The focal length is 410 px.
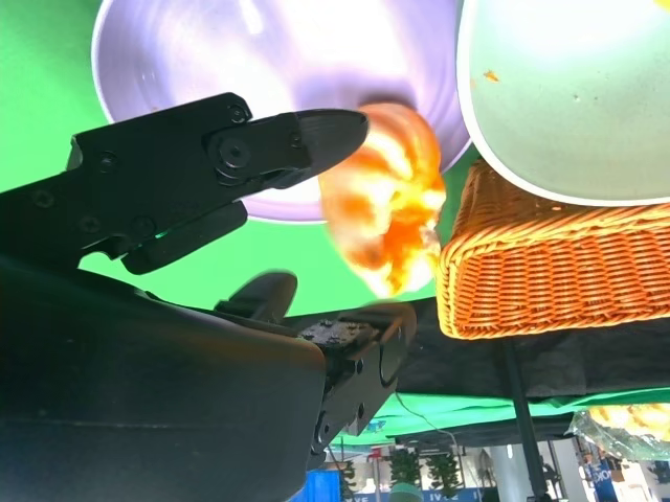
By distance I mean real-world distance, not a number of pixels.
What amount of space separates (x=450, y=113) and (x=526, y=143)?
6.4 centimetres

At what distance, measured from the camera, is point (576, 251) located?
363 mm

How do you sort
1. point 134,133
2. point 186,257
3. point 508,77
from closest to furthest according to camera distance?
point 134,133 → point 508,77 → point 186,257

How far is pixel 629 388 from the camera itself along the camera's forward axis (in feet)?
2.41

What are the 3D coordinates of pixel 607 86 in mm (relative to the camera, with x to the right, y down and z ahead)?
(137, -85, 206)

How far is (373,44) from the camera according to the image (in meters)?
0.20

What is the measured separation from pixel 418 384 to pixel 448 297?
562 mm

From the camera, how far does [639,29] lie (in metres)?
0.20

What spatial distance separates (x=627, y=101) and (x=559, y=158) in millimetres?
51

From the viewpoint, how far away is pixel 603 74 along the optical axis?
20.5 cm

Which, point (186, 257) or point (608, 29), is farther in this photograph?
point (186, 257)

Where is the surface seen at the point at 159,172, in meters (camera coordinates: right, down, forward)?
(-0.032, -0.014, 0.070)

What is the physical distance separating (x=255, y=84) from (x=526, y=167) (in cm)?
14.3

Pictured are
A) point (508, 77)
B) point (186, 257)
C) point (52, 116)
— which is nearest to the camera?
point (508, 77)

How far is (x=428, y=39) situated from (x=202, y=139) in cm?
16.5

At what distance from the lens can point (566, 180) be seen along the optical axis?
0.637 ft

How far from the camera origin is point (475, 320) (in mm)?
366

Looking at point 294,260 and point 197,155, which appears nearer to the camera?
point 197,155

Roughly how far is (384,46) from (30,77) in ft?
0.59

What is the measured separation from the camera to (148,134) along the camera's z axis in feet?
0.23

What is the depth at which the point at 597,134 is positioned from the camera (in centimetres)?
20.8

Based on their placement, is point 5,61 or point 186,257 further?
point 186,257

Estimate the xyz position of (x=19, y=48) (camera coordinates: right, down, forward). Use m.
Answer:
(-0.154, -0.097, 0.193)
